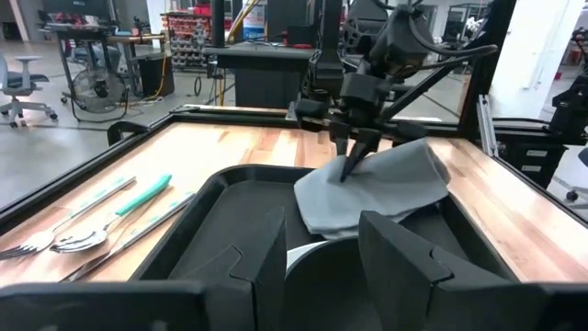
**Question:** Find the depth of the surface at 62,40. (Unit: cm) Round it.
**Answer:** Around 324cm.

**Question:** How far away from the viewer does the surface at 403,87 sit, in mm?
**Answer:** Estimated at 998mm.

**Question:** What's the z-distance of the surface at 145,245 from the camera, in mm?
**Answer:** Approximately 341mm.

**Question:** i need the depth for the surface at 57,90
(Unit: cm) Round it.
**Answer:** Approximately 371cm.

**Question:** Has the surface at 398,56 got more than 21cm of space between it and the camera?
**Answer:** Yes

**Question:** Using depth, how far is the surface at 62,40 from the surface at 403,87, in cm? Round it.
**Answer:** I'd say 387cm.

